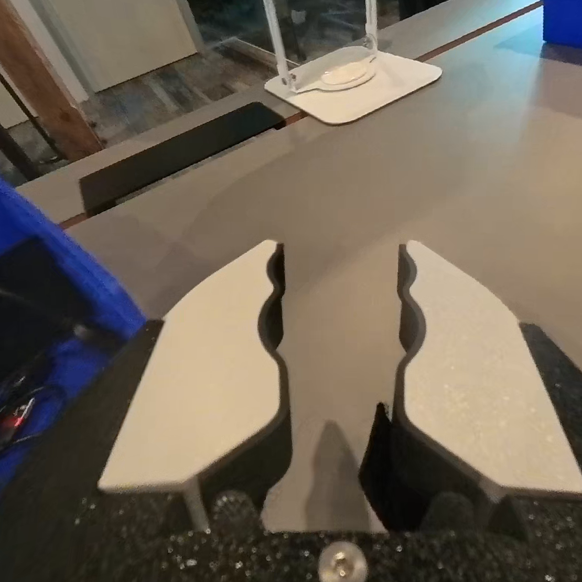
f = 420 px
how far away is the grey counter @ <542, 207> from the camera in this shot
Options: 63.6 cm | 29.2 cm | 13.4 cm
29.2 cm
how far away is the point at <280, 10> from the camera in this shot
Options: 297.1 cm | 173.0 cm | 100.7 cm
297.1 cm
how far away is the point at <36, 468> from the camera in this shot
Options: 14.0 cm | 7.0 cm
7.0 cm
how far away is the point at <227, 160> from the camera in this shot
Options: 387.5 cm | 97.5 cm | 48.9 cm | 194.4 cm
48.9 cm
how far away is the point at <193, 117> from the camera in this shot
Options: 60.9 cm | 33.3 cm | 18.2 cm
60.9 cm
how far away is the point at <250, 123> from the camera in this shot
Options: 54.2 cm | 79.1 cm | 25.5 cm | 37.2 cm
54.2 cm
